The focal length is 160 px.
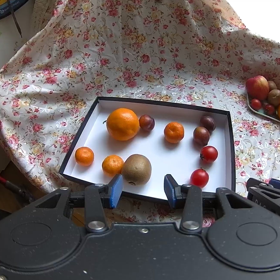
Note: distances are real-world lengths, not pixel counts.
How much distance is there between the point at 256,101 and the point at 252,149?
5.77 inches

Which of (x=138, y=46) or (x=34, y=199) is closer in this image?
(x=138, y=46)

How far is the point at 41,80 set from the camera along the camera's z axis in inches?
12.37

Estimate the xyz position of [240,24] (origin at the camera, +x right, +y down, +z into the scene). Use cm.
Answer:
(32.9, -38.8, 35.0)

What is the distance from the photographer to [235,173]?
23.7 centimetres

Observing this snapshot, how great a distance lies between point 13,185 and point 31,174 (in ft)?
1.377

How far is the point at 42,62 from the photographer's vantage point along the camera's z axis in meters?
0.309

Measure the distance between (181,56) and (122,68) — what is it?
0.600 ft

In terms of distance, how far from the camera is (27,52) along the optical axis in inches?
10.81

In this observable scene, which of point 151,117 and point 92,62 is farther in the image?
point 92,62

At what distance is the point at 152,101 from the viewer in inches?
13.69

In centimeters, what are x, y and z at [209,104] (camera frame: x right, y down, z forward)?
(17.9, -9.1, 38.1)

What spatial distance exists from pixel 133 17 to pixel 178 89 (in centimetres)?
24.6

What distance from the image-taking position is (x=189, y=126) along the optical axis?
34.3 centimetres

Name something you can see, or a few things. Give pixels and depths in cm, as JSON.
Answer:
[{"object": "box", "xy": [229, 150], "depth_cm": 27.2}, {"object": "plum", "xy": [146, 122], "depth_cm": 32.7}, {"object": "kiwi", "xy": [137, 169], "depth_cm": 25.9}, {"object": "small mandarin", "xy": [84, 156], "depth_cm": 29.8}]

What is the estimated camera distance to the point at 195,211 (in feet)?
0.219

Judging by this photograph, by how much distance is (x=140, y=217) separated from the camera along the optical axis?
0.255 metres
